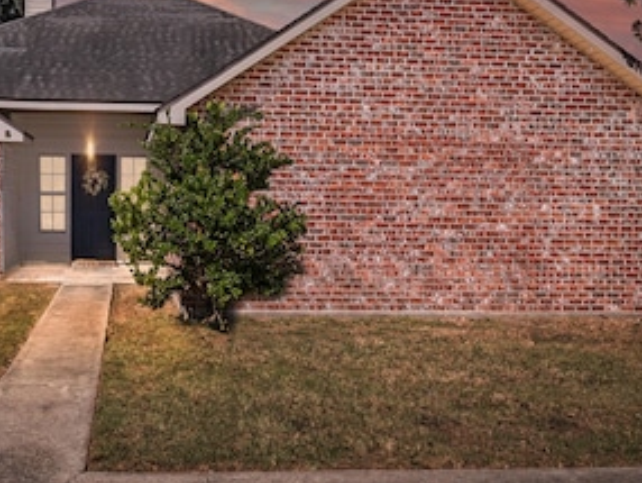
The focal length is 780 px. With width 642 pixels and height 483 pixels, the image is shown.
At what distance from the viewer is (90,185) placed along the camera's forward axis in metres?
16.9

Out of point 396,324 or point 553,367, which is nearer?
point 553,367

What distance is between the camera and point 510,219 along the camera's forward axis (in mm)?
12960

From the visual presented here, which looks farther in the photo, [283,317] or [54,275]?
[54,275]

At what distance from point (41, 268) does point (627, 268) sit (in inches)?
438

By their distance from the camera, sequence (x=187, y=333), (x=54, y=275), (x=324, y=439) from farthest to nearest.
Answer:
(x=54, y=275) > (x=187, y=333) > (x=324, y=439)

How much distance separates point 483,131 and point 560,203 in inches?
65.9

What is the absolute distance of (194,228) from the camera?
11.1 m

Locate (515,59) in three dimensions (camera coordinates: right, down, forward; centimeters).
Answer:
(302, -291, 1270)

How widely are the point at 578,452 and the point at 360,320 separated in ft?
17.2

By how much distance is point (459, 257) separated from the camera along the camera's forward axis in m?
12.9

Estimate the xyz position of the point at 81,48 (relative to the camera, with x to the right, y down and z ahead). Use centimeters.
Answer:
(-574, -464, 1774)

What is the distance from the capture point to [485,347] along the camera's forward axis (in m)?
11.0

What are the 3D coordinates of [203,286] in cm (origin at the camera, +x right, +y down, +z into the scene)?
(-179, 66, 1168)

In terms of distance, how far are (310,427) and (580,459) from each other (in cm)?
226

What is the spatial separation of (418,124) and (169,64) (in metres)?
7.42

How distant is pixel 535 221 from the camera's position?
13051 millimetres

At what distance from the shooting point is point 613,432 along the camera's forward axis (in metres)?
7.96

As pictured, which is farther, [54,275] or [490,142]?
[54,275]

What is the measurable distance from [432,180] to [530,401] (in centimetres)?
470

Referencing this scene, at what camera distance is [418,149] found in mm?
12531

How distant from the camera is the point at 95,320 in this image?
1151 cm

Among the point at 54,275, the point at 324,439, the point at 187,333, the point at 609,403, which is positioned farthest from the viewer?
the point at 54,275
